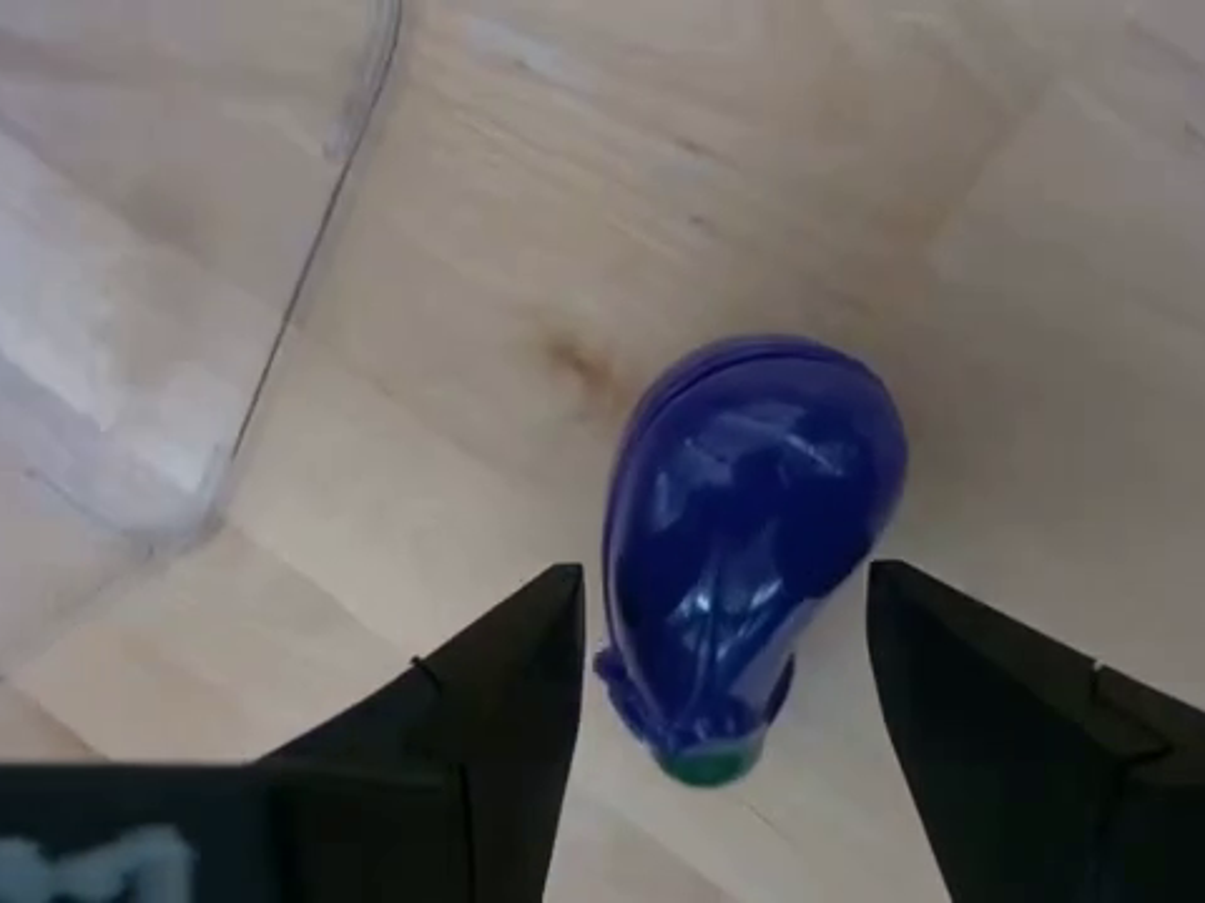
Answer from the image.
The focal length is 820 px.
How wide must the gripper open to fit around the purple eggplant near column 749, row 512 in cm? 3.1 cm.
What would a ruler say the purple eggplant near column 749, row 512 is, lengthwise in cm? 5.7 cm.
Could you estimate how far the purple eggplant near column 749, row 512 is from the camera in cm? 9.7 cm.
